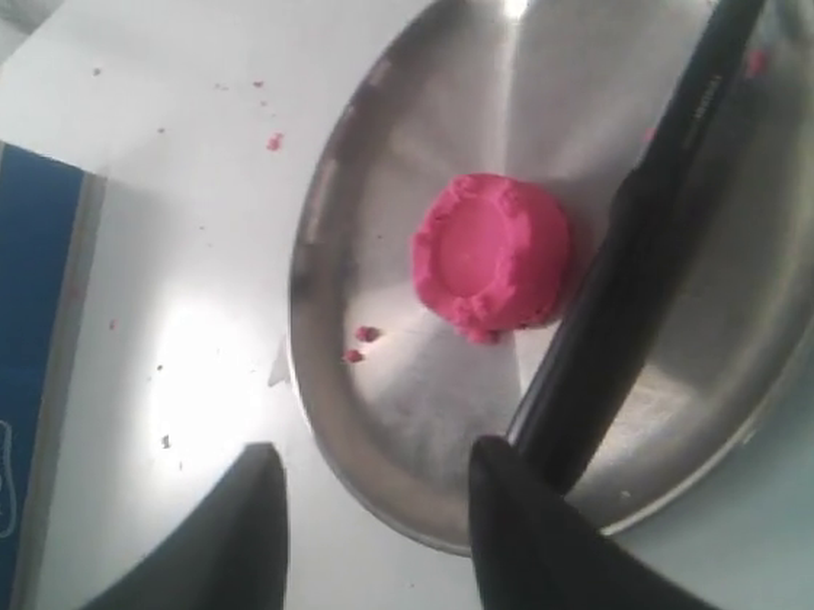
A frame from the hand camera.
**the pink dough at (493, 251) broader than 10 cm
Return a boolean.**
False

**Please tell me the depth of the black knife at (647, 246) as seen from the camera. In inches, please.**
9.8

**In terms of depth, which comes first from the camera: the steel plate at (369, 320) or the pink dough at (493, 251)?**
pink dough

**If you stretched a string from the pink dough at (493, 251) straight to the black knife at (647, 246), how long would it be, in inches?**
2.4

